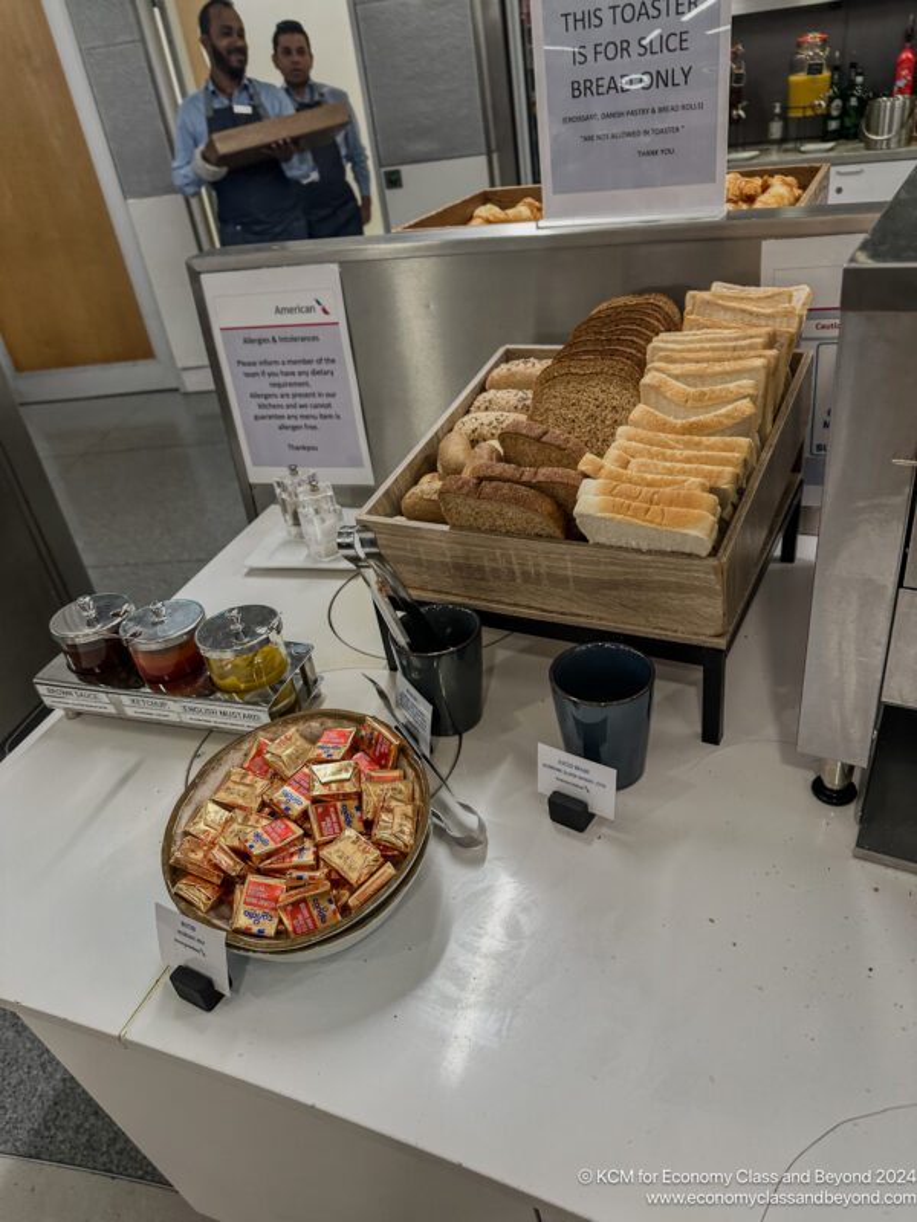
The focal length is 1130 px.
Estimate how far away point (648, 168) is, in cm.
107.5
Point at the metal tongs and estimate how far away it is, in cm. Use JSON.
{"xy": [445, 793], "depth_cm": 96.6}
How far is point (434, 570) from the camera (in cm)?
103.6
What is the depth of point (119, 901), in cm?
92.3
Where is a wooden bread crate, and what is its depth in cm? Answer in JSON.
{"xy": [596, 565], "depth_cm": 94.1}
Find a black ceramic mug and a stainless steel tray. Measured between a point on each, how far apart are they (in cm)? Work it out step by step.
Black ceramic mug: pixel (604, 704), depth ≈ 88.4 cm
Stainless steel tray: pixel (178, 706), depth ≈ 106.1 cm
Gap in the image plane ≈ 37.7 cm
Depth gap = 106.1 − 88.4 = 17.7 cm
Straight-line distance = √(gap in the image plane² + depth gap²) = √(37.7² + 17.7²) = 41.6 cm
